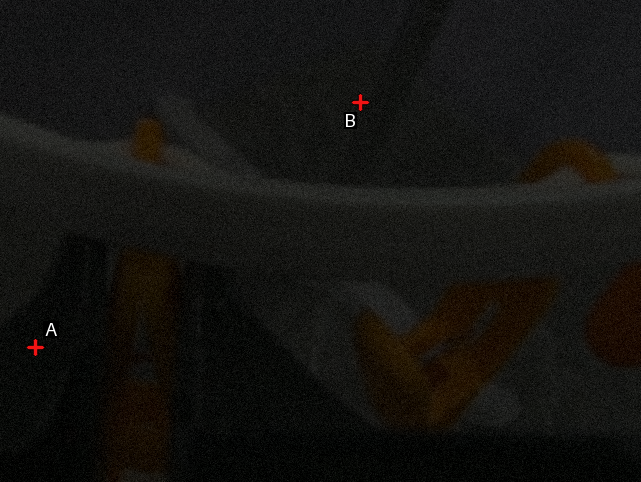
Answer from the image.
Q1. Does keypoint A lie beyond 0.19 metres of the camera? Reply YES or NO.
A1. NO

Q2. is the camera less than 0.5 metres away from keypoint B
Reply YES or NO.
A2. NO

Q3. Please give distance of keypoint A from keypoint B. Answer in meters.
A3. about 0.821 metres

